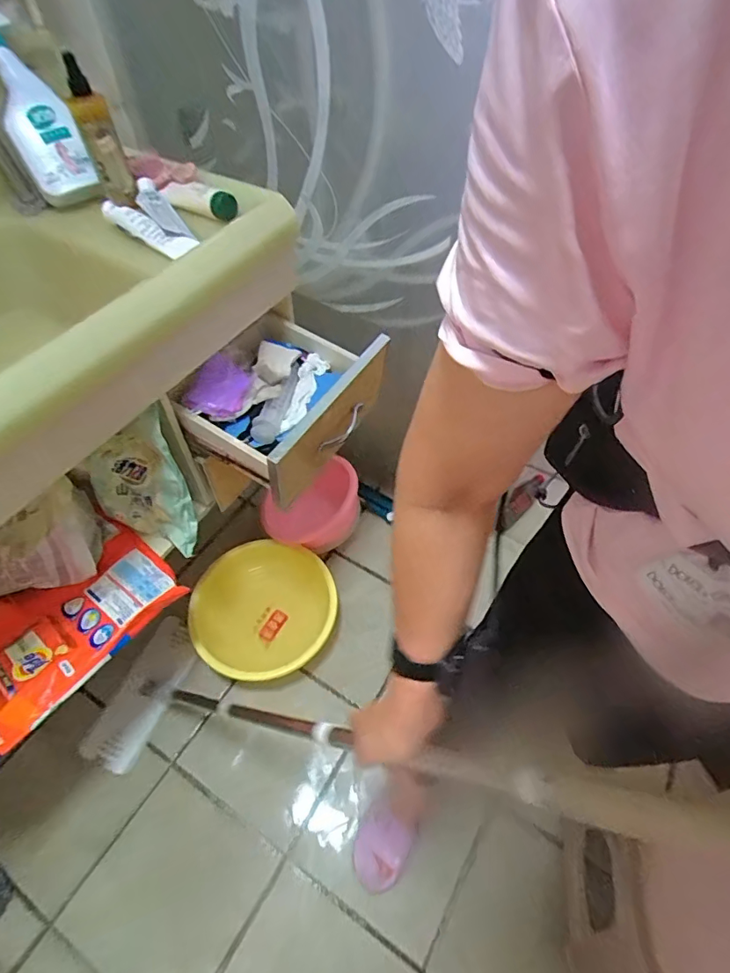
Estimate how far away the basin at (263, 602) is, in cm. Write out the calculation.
Opposite edges: (187, 610), (339, 609)
Real size: about 35.9 cm
Apparent size = sqrt((339 - 187)^2 + (610 - 609)^2) = 152 px
Focal length: about 490 px
Depth = focal length * real size / apparent size = 490 * 35.9 / 152 = 115.7 cm
